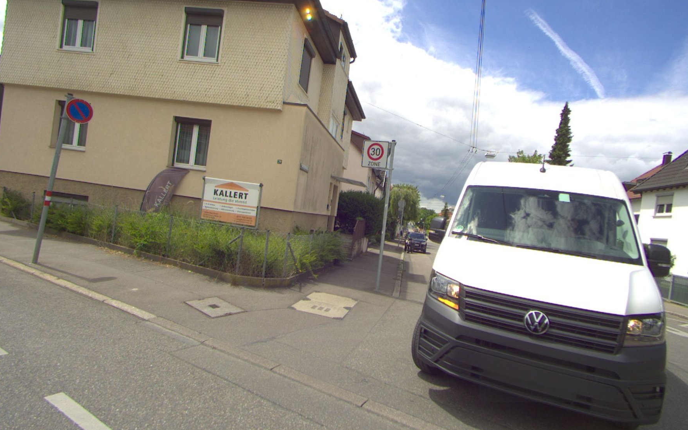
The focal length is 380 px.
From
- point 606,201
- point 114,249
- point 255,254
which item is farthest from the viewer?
point 114,249

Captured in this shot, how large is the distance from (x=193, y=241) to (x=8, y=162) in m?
8.76

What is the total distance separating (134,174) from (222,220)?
12.5ft

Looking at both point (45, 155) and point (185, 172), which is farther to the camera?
point (45, 155)

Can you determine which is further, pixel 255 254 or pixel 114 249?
pixel 114 249

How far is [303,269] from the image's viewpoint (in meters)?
8.33

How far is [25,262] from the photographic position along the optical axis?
7.00 m

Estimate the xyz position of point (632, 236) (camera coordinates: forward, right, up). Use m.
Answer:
(3.77, 2.88, -0.20)

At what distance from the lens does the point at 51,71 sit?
11.6 meters

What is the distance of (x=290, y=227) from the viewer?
10.5 meters

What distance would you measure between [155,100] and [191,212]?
3253 mm

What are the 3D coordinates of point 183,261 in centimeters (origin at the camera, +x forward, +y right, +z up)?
(758, -315, -88)

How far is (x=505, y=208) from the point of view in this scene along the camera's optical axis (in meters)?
5.36

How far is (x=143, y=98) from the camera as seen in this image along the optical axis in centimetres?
1121

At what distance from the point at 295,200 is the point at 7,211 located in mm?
9038

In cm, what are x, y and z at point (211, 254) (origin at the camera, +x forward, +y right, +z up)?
(708, -243, -71)

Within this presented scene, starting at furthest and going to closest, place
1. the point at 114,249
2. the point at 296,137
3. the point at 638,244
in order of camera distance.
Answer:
1. the point at 296,137
2. the point at 114,249
3. the point at 638,244

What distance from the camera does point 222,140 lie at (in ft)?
35.5

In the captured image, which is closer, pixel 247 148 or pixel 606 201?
pixel 606 201

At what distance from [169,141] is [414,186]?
47.8 metres

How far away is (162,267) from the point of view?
7386 millimetres

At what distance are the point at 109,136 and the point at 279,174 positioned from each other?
5.26 metres

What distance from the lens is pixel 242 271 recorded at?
6.83 meters
